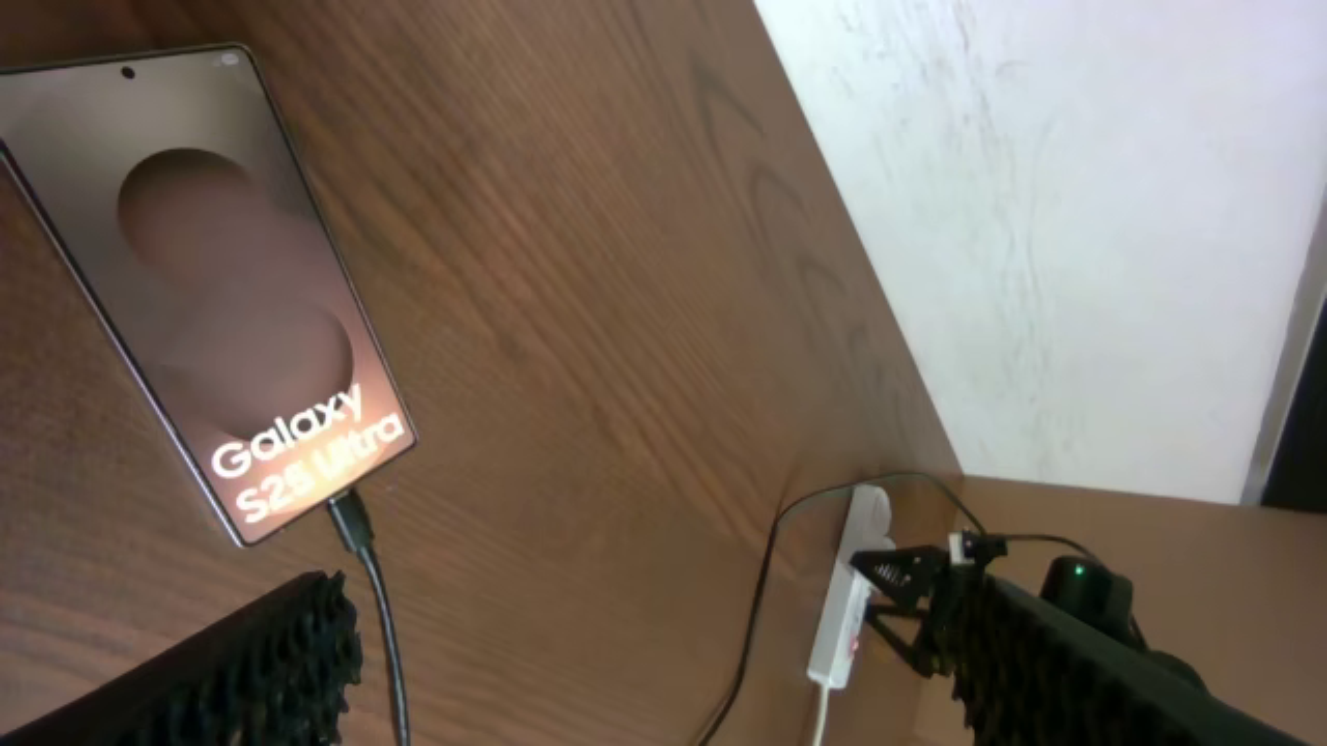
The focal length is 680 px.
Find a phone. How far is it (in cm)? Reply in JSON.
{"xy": [146, 141], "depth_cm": 20.9}
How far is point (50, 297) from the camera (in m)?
0.200
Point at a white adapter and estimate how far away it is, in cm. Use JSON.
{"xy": [867, 510], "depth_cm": 70.2}
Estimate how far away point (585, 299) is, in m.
0.384
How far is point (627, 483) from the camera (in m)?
0.423
